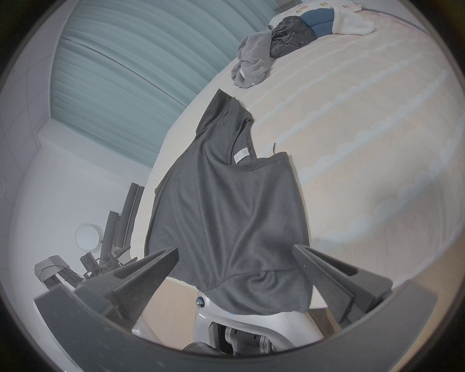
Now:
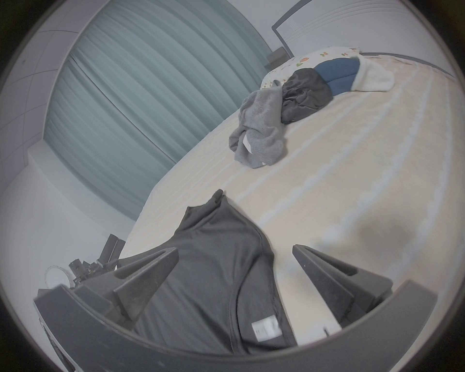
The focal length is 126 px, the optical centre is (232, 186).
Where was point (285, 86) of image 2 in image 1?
[275, 29]
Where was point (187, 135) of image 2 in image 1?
[196, 78]
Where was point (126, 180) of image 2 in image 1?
[140, 130]
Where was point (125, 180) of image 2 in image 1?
[139, 130]
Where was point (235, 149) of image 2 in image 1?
[234, 78]
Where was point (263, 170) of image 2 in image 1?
[251, 87]
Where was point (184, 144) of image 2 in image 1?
[193, 87]
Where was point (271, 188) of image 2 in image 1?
[254, 95]
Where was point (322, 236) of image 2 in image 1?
[275, 108]
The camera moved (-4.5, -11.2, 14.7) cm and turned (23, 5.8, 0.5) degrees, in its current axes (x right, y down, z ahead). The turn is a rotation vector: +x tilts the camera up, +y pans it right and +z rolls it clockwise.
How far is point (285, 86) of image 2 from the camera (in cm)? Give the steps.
Same point in image 1: (275, 29)
Lens distortion: too large to triangulate
Estimated depth: about 28.1 cm
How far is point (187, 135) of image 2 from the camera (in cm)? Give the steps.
Same point in image 1: (196, 78)
Lens distortion: too large to triangulate
Estimated depth: about 135.6 cm
